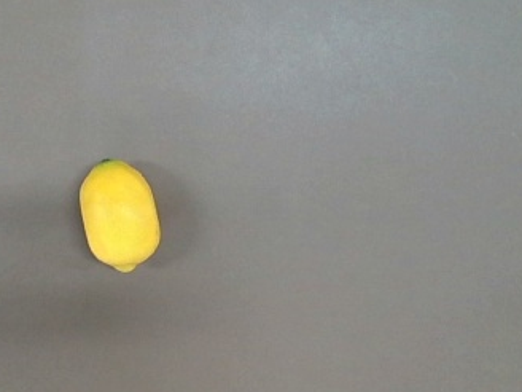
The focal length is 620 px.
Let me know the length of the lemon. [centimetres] 8.9 centimetres
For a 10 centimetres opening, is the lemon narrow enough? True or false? true
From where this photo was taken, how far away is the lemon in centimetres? 47.6 centimetres
